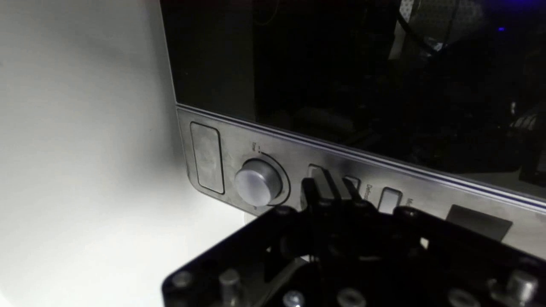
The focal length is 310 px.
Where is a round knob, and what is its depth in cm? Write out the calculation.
Position in the image: (258, 183)
Edges: (242, 167), (273, 198)
Size in pixels = √((273 - 242)² + (198 - 167)²) = 44 px
Real size ≈ 2.7 cm
Distance from the camera = focal length × real size / size in pixels = 310 × 2.7 / 44 = 19.0 cm
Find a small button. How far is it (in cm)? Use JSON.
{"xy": [391, 195], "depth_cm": 15.7}
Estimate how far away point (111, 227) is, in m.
0.210
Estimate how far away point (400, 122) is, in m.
0.139
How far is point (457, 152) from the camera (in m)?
0.133
